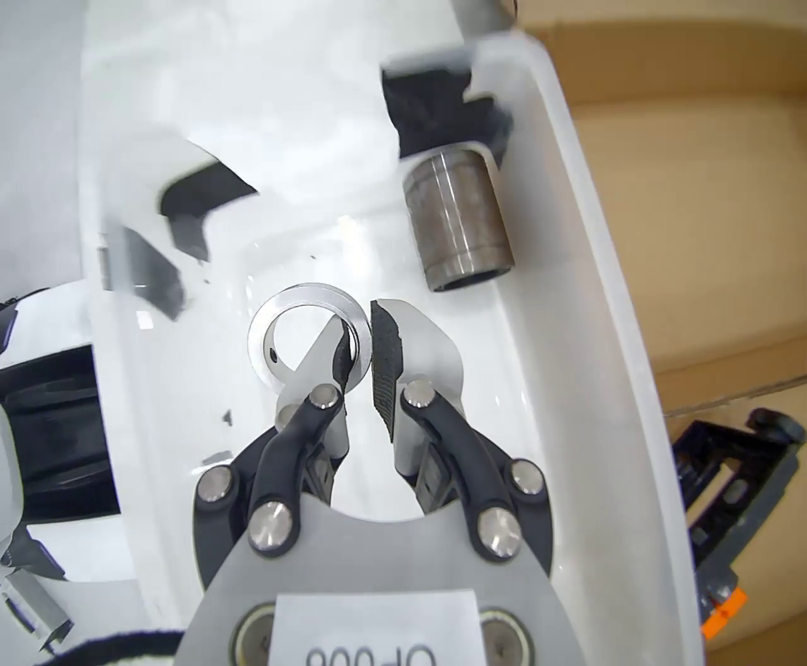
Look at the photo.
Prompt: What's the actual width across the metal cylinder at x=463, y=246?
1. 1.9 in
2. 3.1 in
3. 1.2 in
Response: 1. 1.9 in

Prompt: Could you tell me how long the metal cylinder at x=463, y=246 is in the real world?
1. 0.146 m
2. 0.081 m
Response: 2. 0.081 m

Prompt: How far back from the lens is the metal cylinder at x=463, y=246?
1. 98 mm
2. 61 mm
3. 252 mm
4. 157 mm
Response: 4. 157 mm

